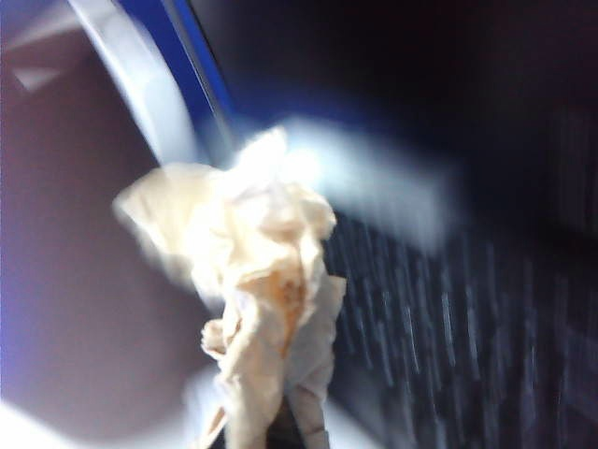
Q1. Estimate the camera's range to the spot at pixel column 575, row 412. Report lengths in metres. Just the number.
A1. 0.235

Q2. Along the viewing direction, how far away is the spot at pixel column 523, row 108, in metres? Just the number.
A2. 0.197

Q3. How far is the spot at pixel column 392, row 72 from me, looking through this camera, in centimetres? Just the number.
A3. 24.2

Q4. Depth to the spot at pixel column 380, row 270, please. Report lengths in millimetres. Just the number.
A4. 345

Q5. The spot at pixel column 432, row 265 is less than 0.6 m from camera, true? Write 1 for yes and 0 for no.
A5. 1

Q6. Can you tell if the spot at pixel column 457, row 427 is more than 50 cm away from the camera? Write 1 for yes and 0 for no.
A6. 0

